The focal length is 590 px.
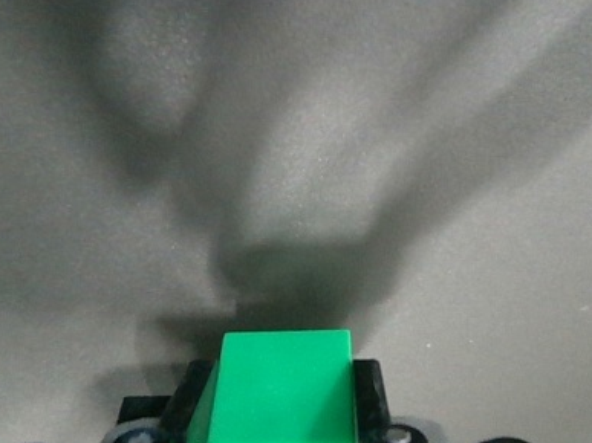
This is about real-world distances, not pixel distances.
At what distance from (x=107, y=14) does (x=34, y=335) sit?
111 millimetres

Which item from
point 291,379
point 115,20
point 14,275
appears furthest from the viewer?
point 14,275

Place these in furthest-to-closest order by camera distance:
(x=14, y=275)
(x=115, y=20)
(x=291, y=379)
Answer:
(x=14, y=275)
(x=291, y=379)
(x=115, y=20)

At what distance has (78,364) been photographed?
7.76 inches

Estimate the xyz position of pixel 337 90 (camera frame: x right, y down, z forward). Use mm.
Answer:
(9, -29, 129)

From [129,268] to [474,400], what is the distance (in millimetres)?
124

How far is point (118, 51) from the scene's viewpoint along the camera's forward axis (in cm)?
12.5

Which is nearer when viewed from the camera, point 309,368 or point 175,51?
point 175,51

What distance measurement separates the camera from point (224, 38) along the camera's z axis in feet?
0.40

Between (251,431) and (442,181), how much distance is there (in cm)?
7.3

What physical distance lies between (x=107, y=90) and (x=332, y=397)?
87 millimetres

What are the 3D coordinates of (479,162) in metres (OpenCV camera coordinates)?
(0.044, -0.014, 0.140)

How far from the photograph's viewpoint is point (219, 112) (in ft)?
0.44

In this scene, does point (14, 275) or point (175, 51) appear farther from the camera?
point (14, 275)

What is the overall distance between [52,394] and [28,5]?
140 mm

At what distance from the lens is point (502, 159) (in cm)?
13.9

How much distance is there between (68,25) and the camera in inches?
4.79

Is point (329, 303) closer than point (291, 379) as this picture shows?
No

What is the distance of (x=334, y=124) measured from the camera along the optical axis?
0.14 metres

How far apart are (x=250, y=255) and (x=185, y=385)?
0.04 m

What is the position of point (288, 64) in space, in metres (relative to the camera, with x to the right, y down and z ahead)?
(-0.002, -0.034, 0.126)

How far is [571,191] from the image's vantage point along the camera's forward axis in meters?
0.14

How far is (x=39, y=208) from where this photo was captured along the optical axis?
0.506ft
